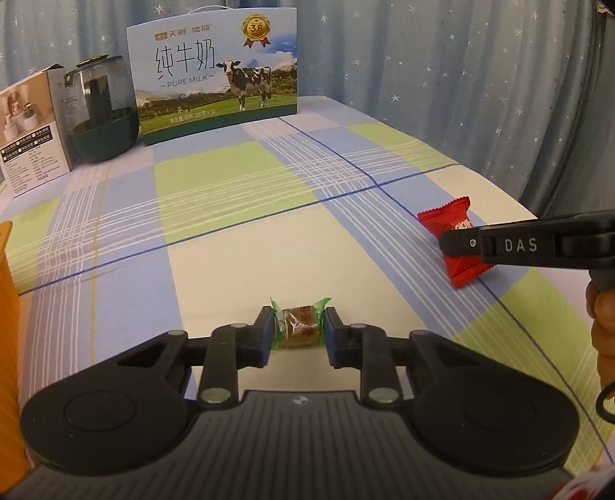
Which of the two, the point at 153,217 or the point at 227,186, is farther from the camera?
the point at 227,186

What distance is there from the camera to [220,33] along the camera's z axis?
1.118 feet

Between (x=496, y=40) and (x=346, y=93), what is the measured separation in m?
0.566

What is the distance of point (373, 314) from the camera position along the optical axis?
7.15 inches

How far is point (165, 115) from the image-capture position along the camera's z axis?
1.253ft

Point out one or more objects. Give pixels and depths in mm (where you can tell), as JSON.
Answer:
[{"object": "clear green-ended wrapper", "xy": [301, 327]}, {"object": "red packet", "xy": [456, 224]}, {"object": "dark green lidded container", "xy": [102, 110], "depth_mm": 335}, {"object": "white product box", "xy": [33, 127]}, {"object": "pure-milk carton", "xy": [217, 73], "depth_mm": 382}]

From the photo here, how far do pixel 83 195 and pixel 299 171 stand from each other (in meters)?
0.280

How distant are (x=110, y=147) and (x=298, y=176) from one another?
303 mm

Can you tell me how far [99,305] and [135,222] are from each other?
10.0 cm

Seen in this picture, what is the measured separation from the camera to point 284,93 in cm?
45.2

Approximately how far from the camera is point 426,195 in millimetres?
291

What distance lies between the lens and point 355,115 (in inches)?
19.37

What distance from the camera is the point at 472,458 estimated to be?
35 mm

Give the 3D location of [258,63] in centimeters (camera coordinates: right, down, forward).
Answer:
(-6.9, -29.2, 39.9)

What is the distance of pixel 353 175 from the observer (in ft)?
1.033

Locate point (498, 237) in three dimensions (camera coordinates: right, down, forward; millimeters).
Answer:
(101, -3, 122)

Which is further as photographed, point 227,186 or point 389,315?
point 227,186

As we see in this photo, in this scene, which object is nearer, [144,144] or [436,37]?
[144,144]
